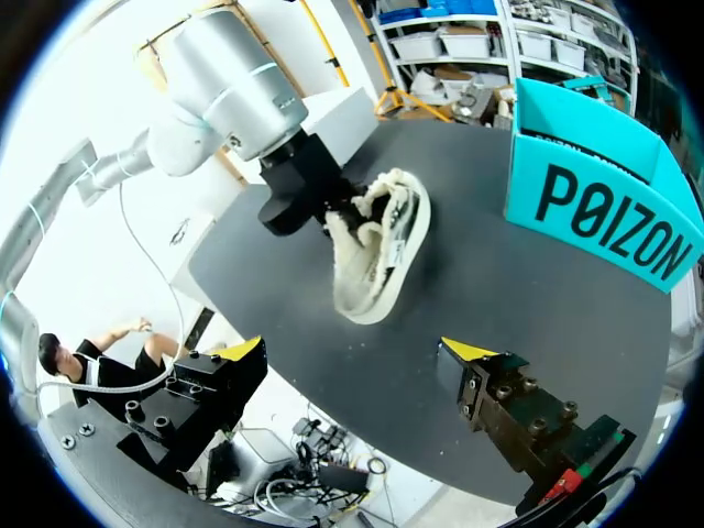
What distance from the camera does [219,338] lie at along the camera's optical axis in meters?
1.390

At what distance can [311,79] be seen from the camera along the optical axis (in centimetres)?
148.7

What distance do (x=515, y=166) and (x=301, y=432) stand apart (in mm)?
1089

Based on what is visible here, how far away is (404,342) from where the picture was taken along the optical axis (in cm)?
27.9

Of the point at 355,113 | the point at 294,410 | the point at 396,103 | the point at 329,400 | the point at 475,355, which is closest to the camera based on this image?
the point at 475,355

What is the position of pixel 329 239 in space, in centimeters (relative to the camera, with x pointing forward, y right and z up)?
(42.3, -4.5, 4.1)

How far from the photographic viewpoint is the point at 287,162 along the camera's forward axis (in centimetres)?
21.8

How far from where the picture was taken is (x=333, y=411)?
0.259 meters

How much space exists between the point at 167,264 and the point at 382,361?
139.7 cm

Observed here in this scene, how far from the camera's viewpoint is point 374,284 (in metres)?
0.280

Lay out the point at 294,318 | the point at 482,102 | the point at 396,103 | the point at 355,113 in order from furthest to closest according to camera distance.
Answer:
1. the point at 396,103
2. the point at 482,102
3. the point at 355,113
4. the point at 294,318

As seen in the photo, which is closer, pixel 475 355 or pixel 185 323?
pixel 475 355

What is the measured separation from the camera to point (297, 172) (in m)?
0.223

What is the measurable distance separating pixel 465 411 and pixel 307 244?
403 millimetres

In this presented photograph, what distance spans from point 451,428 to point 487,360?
0.212 meters

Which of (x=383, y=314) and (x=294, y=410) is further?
(x=294, y=410)

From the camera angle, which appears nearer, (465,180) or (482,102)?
(465,180)

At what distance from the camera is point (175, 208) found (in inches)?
44.82

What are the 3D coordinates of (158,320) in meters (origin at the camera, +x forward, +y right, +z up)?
(1.230, -1.446, -0.438)

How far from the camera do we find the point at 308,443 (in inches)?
29.26

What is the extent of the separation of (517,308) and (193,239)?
1.364 m

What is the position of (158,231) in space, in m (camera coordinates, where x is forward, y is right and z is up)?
(1.097, -1.255, 0.193)

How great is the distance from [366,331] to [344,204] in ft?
0.561
